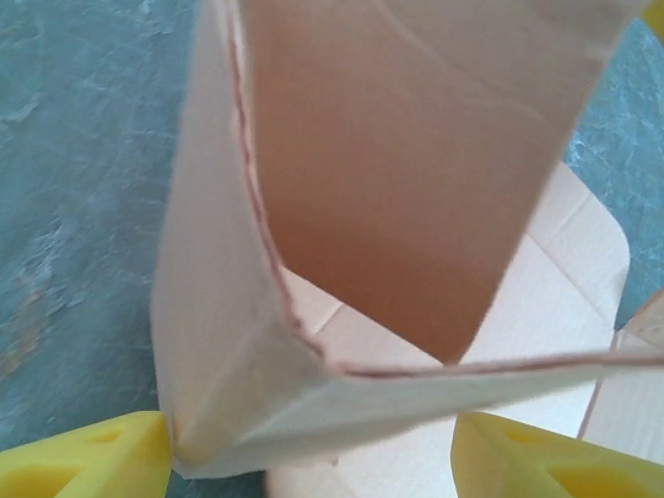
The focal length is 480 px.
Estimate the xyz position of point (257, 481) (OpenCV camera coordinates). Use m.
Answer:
(-0.020, 0.062, 0.127)

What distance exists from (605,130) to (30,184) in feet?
0.975

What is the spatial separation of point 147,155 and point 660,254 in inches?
10.45

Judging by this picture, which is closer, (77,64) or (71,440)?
(71,440)

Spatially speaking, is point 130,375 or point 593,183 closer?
point 130,375

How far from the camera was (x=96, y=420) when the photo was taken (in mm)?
115

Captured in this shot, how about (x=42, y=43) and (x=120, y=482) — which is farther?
(x=42, y=43)

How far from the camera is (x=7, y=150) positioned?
12.8 centimetres

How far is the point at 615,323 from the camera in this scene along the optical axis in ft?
0.745

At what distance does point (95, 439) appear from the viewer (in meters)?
0.076

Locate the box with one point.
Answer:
(286, 377)

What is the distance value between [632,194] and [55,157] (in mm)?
286

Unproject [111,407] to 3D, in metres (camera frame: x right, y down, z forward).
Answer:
(-0.056, 0.040, 0.117)

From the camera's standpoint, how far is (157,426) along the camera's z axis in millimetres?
85

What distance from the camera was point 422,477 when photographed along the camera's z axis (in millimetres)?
151

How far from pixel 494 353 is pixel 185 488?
120mm

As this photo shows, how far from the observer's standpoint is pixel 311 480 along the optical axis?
0.134m

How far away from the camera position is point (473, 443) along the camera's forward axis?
8.4cm
